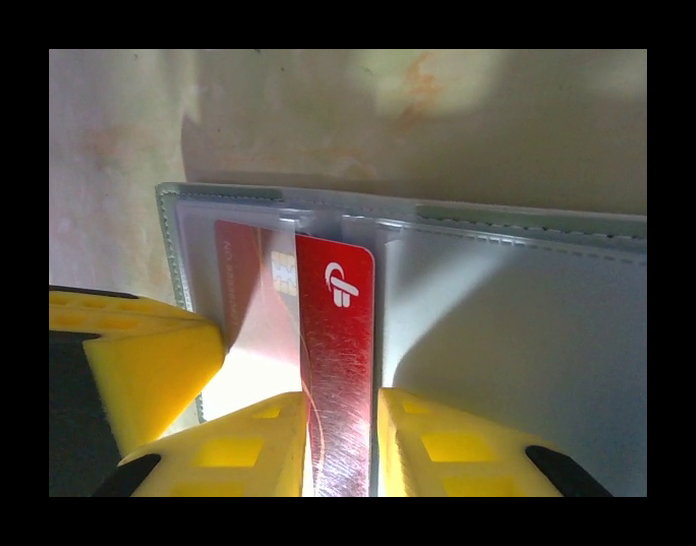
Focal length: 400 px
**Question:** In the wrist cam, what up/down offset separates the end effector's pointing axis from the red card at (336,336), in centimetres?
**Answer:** up by 1.1 cm

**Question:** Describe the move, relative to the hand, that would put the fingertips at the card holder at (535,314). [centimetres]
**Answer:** right by 3.5 cm, then up by 3.2 cm, then back by 0.8 cm

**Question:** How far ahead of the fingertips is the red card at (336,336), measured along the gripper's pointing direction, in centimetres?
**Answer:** 1.3 cm

